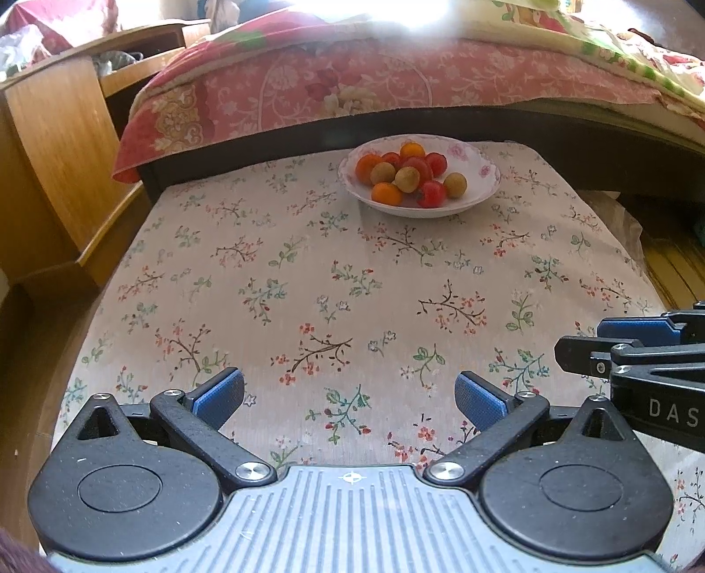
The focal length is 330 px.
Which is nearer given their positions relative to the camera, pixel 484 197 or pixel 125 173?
pixel 484 197

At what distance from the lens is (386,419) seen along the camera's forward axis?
20.2cm

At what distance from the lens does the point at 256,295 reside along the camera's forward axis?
0.928ft

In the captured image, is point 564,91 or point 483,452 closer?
point 483,452

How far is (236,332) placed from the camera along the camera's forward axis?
257mm

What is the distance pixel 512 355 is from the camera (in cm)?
22.0

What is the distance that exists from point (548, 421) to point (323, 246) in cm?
26.6

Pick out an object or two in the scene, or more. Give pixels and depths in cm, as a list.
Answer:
- flower-print cloth-covered table [309,287]: 28.3 cm

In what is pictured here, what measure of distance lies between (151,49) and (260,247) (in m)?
1.261

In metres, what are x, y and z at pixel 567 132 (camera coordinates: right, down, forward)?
(0.373, -0.287, 0.429)

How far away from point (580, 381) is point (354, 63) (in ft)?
1.500

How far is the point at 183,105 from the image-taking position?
0.378 metres

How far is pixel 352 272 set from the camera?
29.0cm

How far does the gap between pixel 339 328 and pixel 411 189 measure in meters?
0.158

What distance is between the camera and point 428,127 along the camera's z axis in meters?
0.432

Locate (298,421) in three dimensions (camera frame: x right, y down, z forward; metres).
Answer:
(-0.035, 0.081, 0.205)

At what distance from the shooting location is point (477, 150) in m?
0.357

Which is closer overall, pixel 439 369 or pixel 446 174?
pixel 439 369
